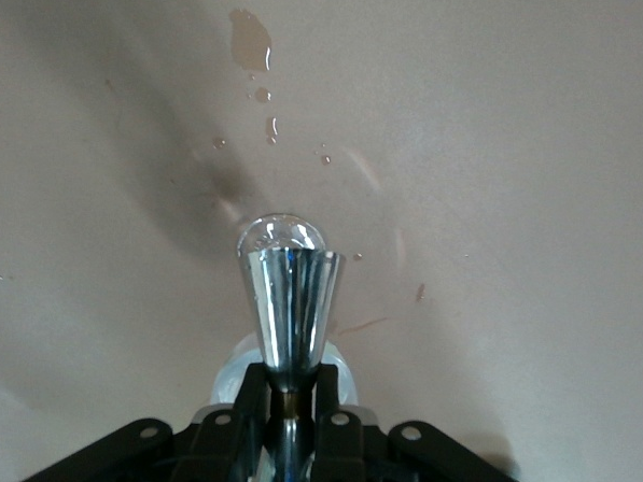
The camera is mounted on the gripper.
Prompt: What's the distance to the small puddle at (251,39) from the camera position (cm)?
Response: Its depth is about 24.8 centimetres.

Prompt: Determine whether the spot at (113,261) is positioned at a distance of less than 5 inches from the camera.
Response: Nope

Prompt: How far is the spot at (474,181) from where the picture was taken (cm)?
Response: Roughly 31.3 centimetres.

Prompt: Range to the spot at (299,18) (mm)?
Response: That's 244 millimetres.

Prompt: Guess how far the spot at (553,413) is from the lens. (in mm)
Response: Roughly 495 millimetres.

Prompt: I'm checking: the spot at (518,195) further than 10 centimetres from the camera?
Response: Yep

